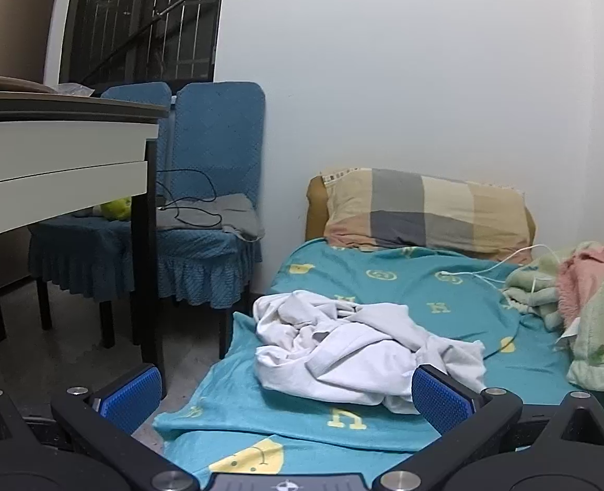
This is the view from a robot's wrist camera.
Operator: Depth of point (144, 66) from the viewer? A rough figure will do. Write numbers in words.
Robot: one thousand five hundred sixty-eight millimetres
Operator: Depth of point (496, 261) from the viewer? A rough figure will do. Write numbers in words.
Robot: one thousand ninety-four millimetres
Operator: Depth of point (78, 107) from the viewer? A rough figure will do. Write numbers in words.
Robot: five hundred thirty-three millimetres
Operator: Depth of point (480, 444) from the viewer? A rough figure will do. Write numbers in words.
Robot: sixty-eight millimetres
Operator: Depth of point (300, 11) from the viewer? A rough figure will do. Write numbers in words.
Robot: one thousand three hundred forty-one millimetres
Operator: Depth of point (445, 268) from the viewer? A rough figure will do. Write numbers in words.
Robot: one thousand millimetres
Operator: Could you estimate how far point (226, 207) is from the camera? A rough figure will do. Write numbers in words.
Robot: one thousand three hundred fifty-seven millimetres
